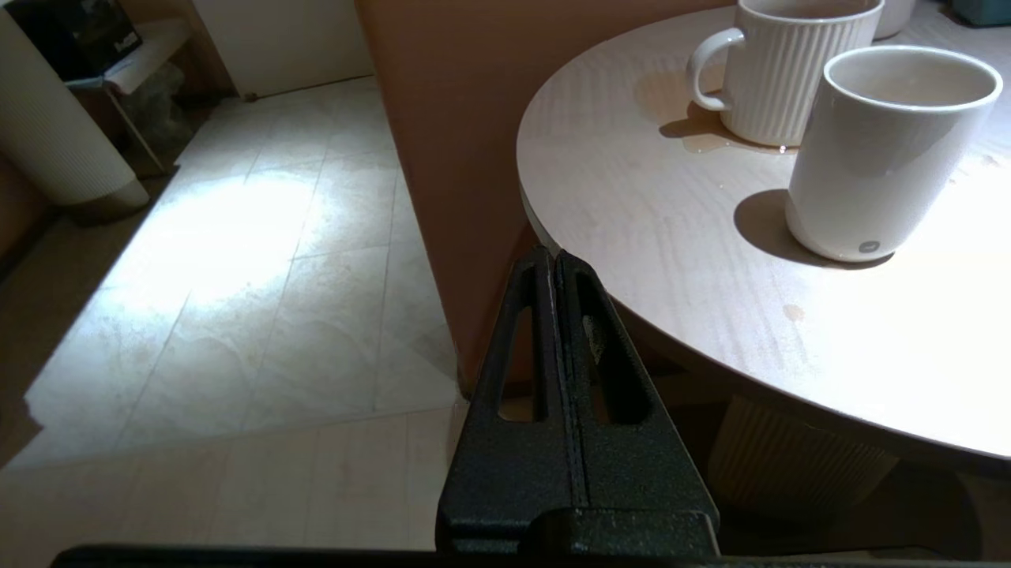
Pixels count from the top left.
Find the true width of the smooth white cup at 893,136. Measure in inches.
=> 3in
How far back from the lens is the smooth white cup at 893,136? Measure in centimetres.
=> 26cm
